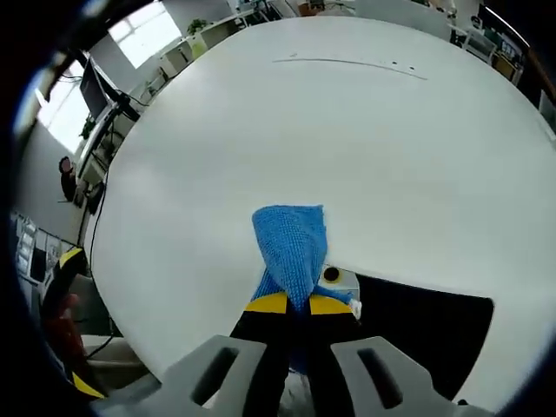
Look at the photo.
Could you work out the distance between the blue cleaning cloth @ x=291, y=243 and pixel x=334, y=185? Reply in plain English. A straight line from the blue cleaning cloth @ x=291, y=243 to pixel x=334, y=185 would be 0.076 m long.
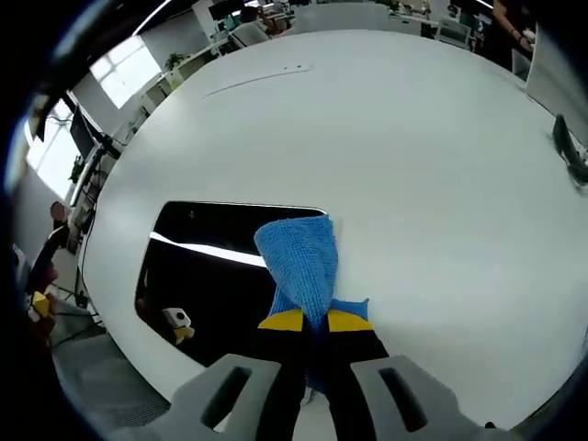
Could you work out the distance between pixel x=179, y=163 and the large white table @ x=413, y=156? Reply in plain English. A straight line from pixel x=179, y=163 to the large white table @ x=413, y=156 would be 0.305 m long.
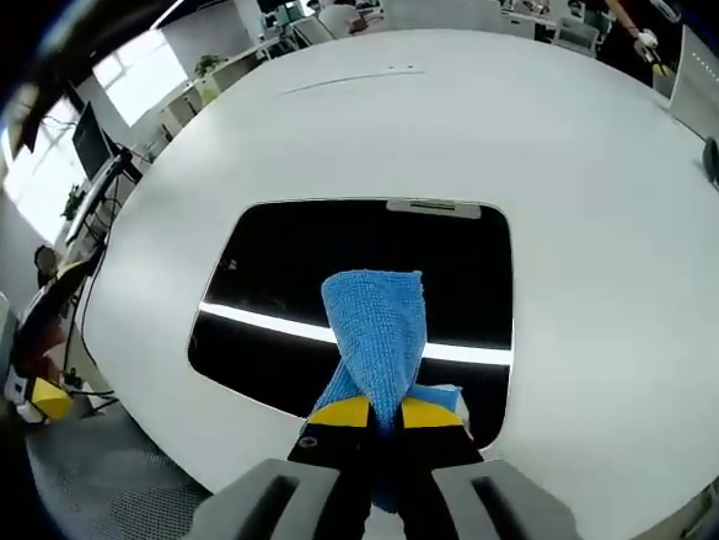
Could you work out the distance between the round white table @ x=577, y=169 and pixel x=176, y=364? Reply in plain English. A straight line from the round white table @ x=577, y=169 to pixel x=176, y=364 would be 0.402 m long.
